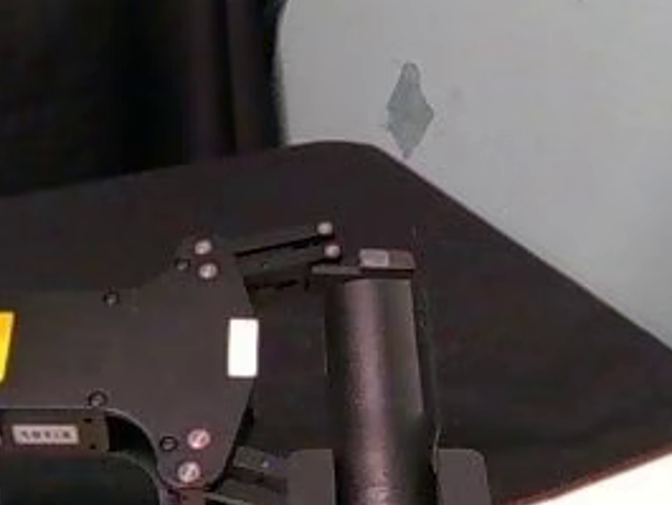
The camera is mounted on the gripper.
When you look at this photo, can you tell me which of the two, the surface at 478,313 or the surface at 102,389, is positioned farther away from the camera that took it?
surface at 478,313
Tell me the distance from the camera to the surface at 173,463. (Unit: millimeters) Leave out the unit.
272
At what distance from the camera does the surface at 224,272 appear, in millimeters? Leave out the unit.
310
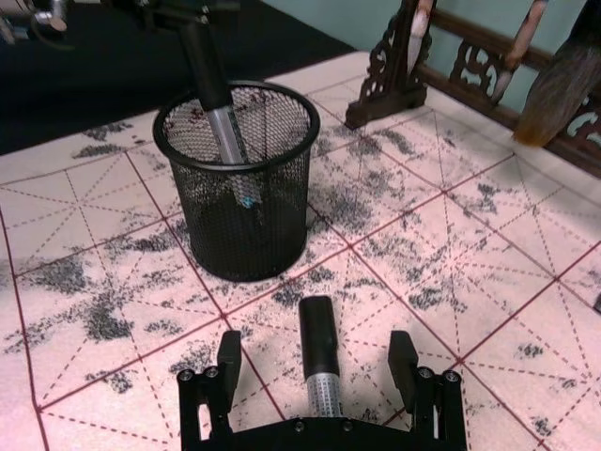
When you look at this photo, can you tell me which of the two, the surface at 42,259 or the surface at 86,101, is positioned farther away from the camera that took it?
surface at 86,101
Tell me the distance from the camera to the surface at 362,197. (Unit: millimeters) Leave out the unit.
300
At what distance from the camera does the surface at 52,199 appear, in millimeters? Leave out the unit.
290
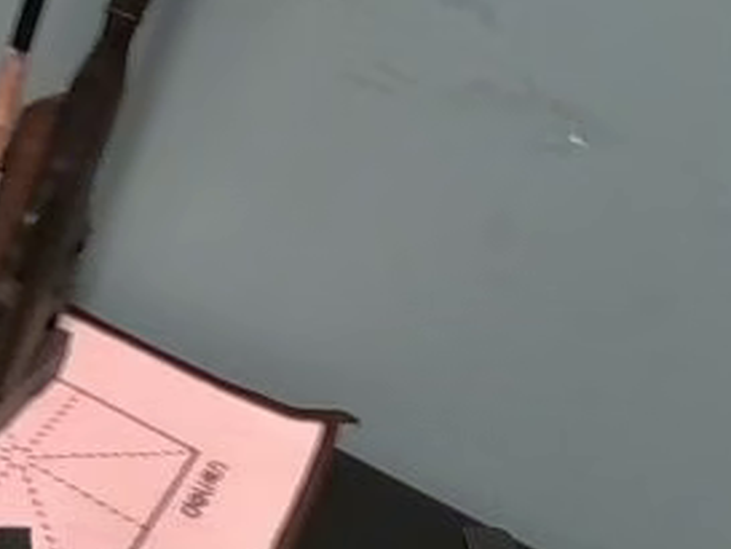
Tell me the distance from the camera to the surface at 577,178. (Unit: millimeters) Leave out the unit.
396
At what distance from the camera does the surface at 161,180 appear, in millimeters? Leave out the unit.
421
